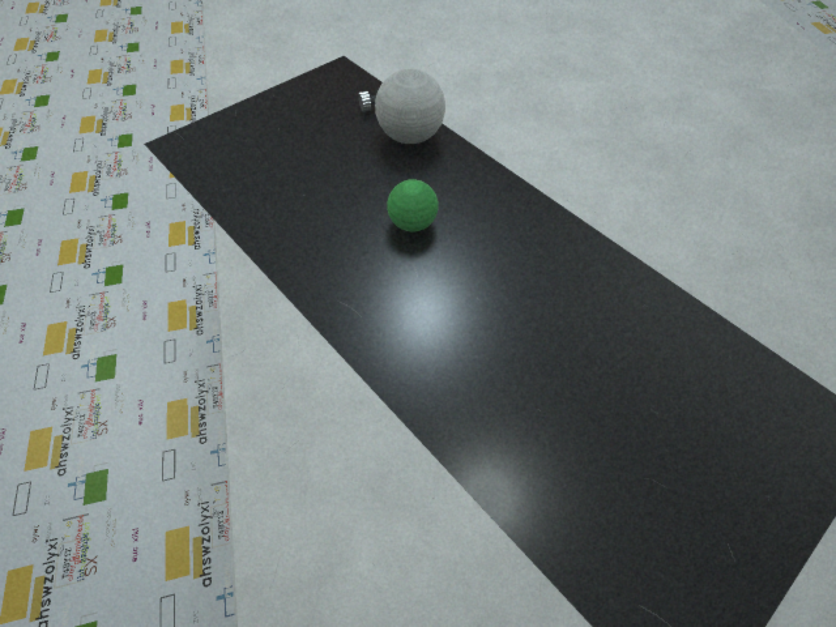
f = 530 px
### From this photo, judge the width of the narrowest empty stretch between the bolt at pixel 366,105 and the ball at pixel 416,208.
0.140 meters.

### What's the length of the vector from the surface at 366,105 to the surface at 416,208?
0.179 meters.

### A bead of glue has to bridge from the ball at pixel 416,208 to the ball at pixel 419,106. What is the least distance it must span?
0.066 meters.

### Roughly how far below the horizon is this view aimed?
55 degrees.

